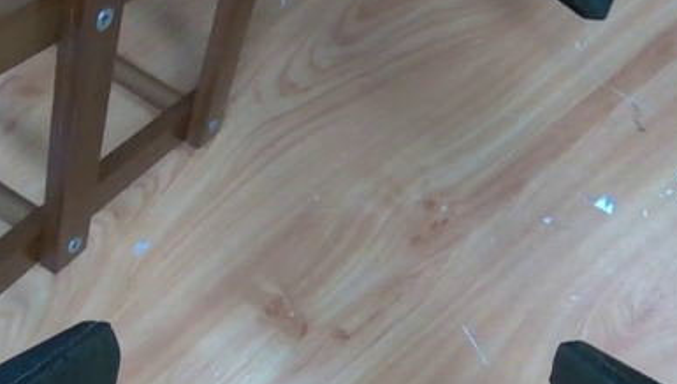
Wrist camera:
What distance separates the spot at (489, 369) from the spot at (139, 319)?
(a) 123.8 cm
(b) 33.8 cm
(c) 64.7 cm
(d) 17.7 cm
Answer:
(d) 17.7 cm
Estimate the true distance between the spot at (183, 221) and the spot at (465, 228).
(a) 10.0 cm
(b) 28.4 cm
(c) 20.0 cm
(d) 14.2 cm
Answer:
(d) 14.2 cm
How far from the camera would you say the spot at (465, 228) is?
(a) 19.4 cm
(b) 37.7 cm
Answer:
(b) 37.7 cm
Is the spot at (139, 319) in excess of 26 cm from the lens?
(a) Yes
(b) No
Answer:
(a) Yes
